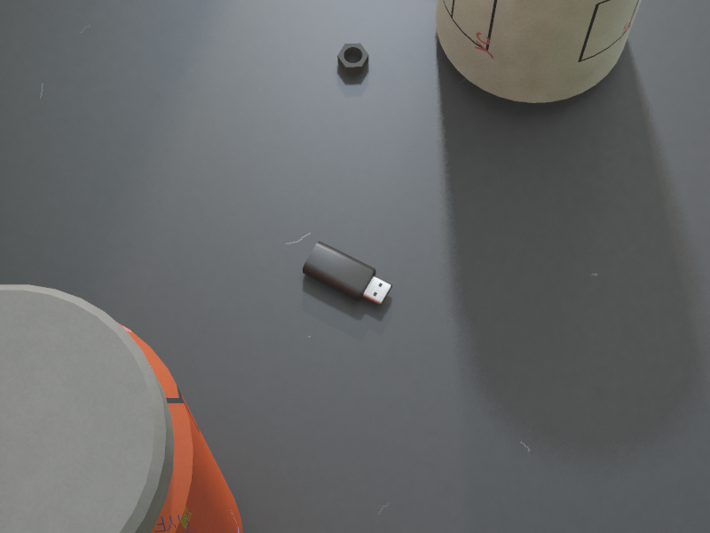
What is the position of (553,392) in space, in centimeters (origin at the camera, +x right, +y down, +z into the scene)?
(6.3, 4.0, 38.1)

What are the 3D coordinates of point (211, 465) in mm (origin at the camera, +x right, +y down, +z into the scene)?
(-35, 48, 289)

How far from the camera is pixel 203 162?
412mm

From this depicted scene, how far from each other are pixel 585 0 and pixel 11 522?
228 mm

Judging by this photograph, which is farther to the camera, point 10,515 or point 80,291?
point 80,291

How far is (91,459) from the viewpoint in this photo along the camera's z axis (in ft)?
0.754

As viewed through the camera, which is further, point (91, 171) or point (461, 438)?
point (91, 171)

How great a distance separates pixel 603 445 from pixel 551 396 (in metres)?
0.022

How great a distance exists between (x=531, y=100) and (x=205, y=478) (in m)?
0.200

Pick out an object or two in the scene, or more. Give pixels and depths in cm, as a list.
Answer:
- plug (345, 274): 38.8 cm

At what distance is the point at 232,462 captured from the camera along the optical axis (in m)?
0.373

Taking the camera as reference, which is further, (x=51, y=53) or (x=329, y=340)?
(x=51, y=53)

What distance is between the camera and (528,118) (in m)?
0.418

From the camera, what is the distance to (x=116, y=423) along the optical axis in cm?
23.2

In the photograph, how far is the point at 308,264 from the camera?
0.390 m

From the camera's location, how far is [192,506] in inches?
10.00

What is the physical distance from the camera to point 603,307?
39.1 cm
